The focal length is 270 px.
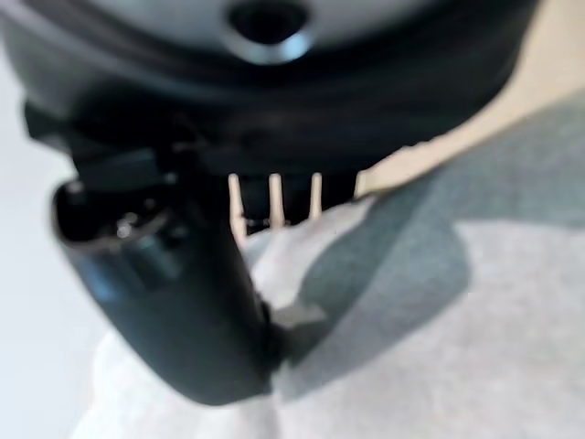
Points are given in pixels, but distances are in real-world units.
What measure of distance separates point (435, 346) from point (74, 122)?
0.317 feet

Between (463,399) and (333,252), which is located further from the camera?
(333,252)

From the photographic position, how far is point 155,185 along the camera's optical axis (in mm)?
63

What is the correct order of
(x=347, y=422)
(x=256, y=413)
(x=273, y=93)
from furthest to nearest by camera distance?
(x=256, y=413) → (x=347, y=422) → (x=273, y=93)

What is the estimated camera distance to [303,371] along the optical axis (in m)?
0.10

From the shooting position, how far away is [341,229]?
0.368 ft

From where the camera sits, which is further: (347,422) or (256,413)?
(256,413)

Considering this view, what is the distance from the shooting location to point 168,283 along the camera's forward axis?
65 mm

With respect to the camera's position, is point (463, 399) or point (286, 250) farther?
point (286, 250)

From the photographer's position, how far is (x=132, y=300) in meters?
0.07

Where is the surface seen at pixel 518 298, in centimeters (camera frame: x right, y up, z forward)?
(5.6, -1.7, 6.8)

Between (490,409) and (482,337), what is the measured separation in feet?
0.05

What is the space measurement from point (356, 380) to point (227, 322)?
42 mm

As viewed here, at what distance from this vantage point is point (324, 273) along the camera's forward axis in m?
0.11

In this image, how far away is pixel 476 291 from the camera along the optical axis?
0.07 metres

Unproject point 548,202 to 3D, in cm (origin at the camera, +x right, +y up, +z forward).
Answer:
(7.1, 0.7, 7.6)

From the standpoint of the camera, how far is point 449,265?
79mm

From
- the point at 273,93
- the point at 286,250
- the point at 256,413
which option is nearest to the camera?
the point at 273,93

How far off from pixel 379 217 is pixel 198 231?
68mm

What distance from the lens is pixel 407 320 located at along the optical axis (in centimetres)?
7.9

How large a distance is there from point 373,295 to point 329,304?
0.056 feet

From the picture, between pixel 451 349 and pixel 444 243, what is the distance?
0.03 m

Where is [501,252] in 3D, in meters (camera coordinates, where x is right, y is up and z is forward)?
(0.058, -0.007, 0.077)
